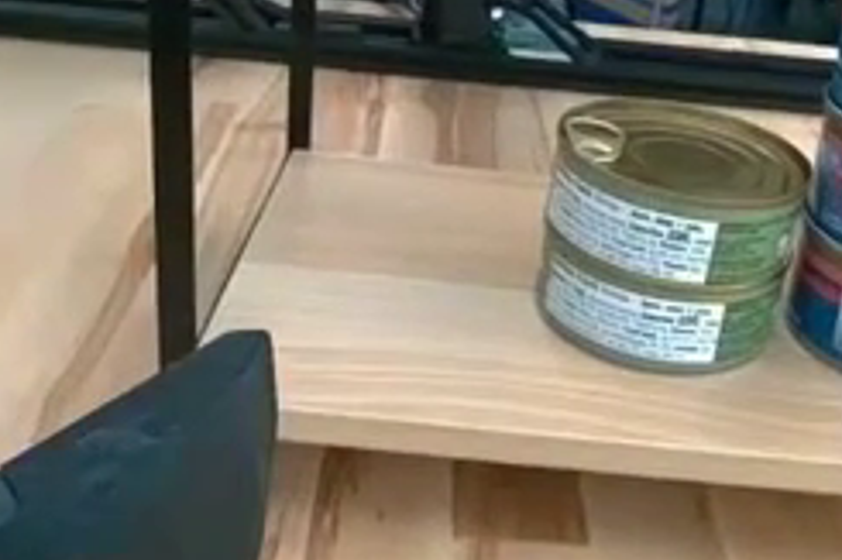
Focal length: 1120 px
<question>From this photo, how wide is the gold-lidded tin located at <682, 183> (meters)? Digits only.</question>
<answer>0.078</answer>
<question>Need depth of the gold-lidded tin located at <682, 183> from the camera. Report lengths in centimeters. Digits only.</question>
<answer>34.9</answer>
